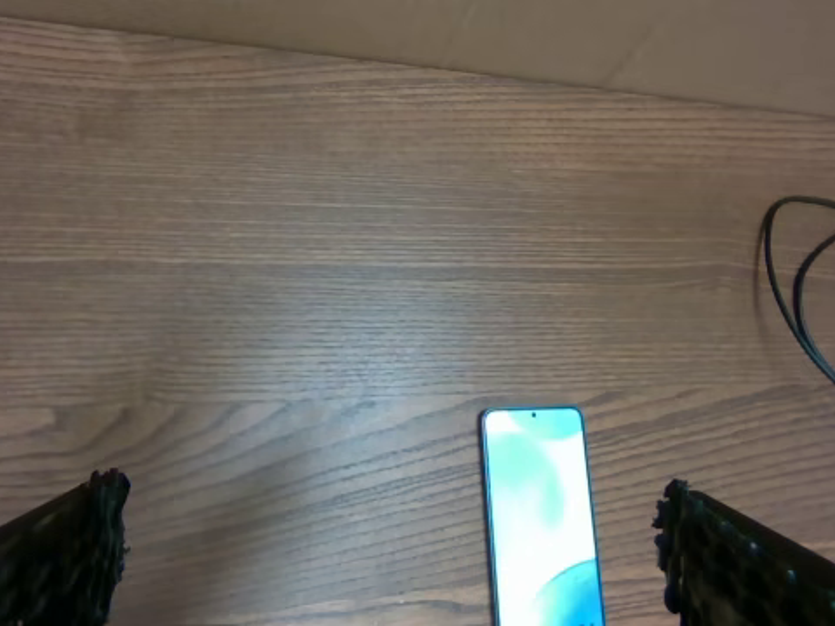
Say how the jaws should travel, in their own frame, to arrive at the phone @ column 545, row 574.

Right 0.096 m / down 0.240 m / forward 0.183 m.

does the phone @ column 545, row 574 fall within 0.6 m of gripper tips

Yep.

